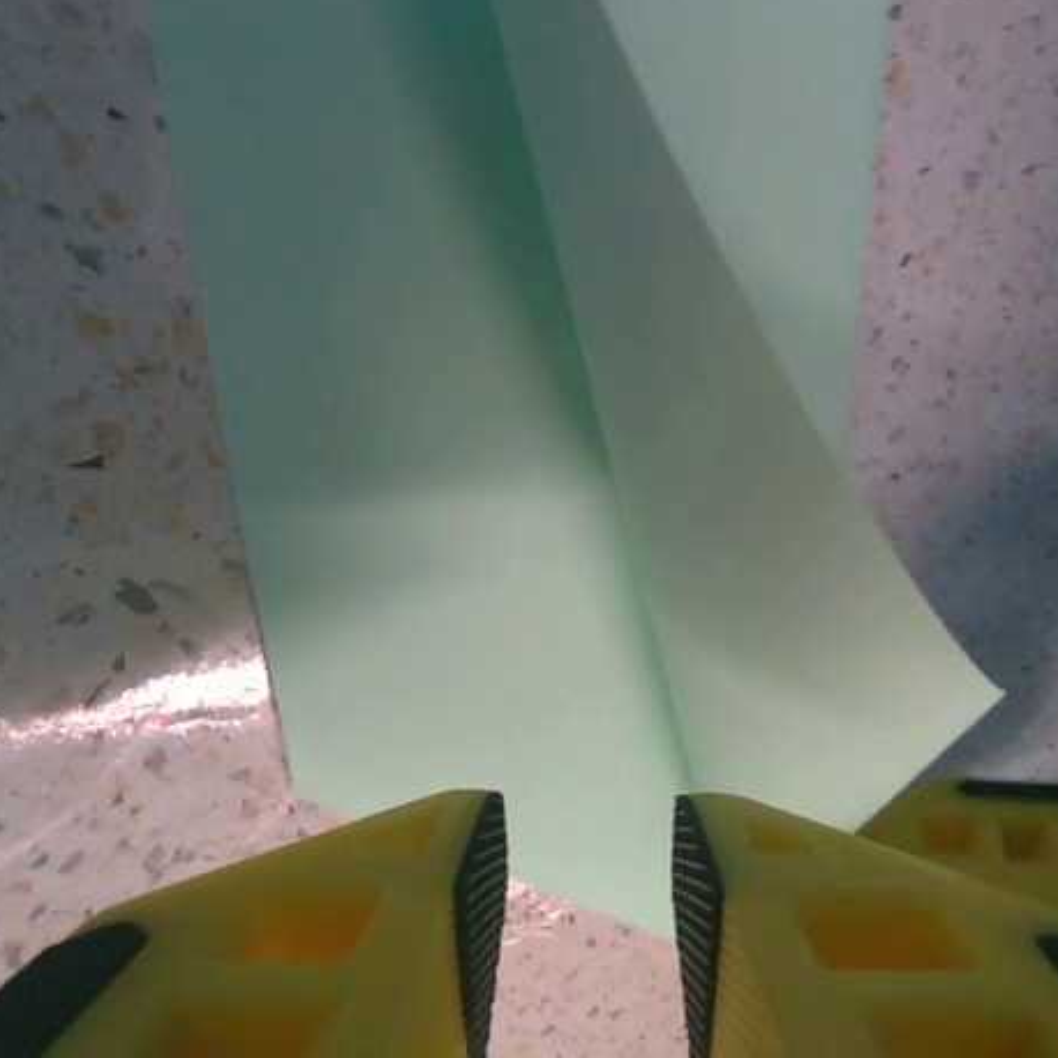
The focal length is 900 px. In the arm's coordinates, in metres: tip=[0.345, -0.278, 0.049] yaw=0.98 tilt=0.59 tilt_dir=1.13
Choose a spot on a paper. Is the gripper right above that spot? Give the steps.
Paper: at (488, 597)
Spot straight below the gripper: (436, 665)
Offset right in the picture ≈ 0.007 m
Offset up in the picture ≈ 0.009 m
Picture right, in the arm's axes = (cos(yaw), sin(yaw)) = (cos(0.98), sin(0.98)) = (0.557, 0.830)
Picture up, in the arm's axes = (-sin(yaw), cos(yaw)) = (-0.830, 0.557)
Move = offset right × picture right + offset up × picture up = 0.007 × (0.557, 0.830) + 0.009 × (-0.830, 0.557) = (-0.004, 0.011) m
Target = tip + move = (0.345, -0.278) + (-0.004, 0.011) = (0.341, -0.267) m
Length of the move = √((-0.004)² + 0.011²) = 0.012 m
Lined up (within 0.02 m)? 0.012 < 0.02, so yes
